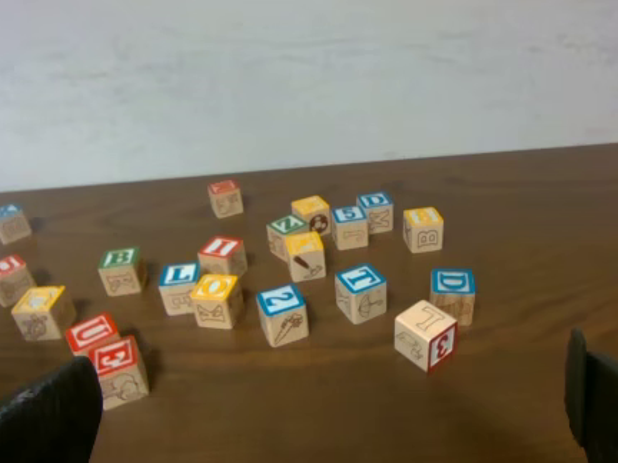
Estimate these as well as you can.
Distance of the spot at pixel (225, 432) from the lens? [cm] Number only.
28.3
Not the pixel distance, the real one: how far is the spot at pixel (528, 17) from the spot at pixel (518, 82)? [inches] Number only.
2.9
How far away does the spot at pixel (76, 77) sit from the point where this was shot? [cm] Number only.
56.2
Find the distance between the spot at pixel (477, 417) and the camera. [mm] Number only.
272
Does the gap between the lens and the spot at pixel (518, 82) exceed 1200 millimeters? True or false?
False
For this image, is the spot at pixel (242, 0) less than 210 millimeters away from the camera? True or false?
False
